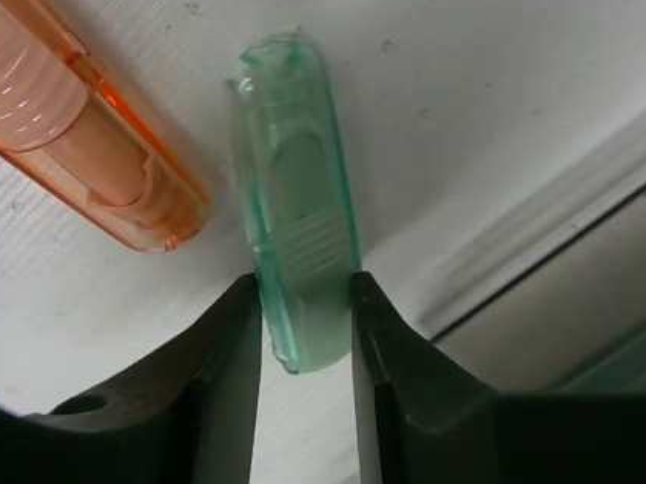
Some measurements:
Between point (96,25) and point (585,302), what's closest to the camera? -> point (96,25)
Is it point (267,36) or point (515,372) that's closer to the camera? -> point (267,36)
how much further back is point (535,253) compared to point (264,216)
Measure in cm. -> 4.4 cm
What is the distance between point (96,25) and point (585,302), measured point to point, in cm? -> 16.4 cm
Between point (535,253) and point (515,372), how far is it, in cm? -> 5.3 cm
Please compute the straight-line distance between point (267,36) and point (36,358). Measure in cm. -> 9.7 cm
